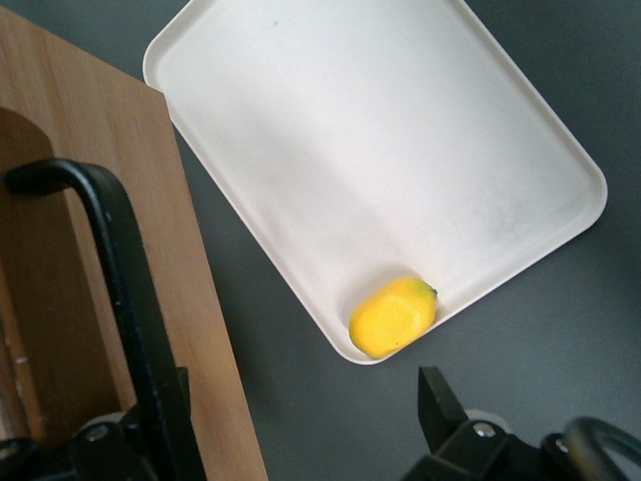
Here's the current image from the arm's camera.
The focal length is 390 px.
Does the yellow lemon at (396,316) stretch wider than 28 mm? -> yep
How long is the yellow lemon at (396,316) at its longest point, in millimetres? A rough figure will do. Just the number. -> 81
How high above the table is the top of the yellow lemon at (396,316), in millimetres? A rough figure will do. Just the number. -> 47
